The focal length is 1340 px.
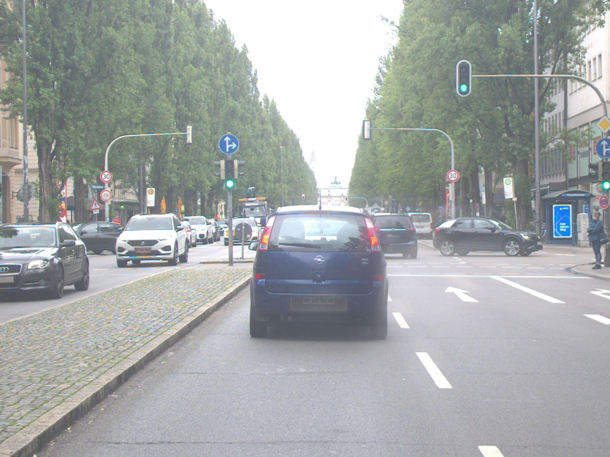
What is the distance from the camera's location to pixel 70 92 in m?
74.8

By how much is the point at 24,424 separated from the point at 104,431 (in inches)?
25.7

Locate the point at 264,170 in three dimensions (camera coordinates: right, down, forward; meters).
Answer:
(-1.19, -1.72, 39.69)

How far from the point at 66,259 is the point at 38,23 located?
2027 inches

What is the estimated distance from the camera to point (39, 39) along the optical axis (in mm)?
73438

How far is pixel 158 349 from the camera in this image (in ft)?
44.5

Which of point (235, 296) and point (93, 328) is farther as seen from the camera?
point (235, 296)

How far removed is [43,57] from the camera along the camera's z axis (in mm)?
73785

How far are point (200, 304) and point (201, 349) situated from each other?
5.18 metres

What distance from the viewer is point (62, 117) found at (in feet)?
246

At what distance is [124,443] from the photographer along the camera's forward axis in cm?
865

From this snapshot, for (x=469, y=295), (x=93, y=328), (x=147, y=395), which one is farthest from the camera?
(x=469, y=295)

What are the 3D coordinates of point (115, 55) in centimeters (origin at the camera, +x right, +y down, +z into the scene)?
(-1087, -984, 7678)

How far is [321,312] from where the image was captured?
1532cm

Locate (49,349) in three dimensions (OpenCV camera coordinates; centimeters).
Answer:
(-256, 120, 1345)

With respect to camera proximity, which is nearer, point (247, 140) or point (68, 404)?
point (68, 404)

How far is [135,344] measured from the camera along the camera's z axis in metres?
14.0

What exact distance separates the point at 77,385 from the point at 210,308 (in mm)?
8445

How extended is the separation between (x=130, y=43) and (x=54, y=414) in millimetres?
68899

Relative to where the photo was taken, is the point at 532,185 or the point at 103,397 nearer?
the point at 103,397

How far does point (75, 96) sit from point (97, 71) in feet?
6.52

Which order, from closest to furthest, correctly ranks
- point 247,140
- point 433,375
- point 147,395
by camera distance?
point 147,395 → point 433,375 → point 247,140

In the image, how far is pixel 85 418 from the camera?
9456 mm
